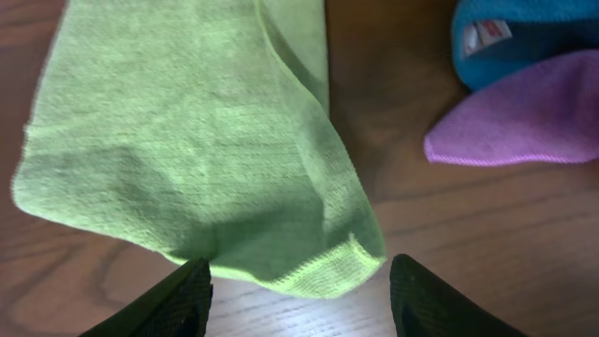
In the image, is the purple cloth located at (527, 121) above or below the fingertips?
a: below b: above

b

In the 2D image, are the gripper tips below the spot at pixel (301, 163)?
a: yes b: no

a

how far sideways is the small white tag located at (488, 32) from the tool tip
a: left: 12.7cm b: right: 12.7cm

b

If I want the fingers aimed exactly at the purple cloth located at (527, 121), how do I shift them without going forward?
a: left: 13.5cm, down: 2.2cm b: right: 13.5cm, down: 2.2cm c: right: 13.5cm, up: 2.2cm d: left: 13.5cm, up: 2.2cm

c

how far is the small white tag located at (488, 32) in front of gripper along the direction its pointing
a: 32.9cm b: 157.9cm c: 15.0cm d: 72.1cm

c

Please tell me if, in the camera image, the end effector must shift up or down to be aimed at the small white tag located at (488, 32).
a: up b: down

a

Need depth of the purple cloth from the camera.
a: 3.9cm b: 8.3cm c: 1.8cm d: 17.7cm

d

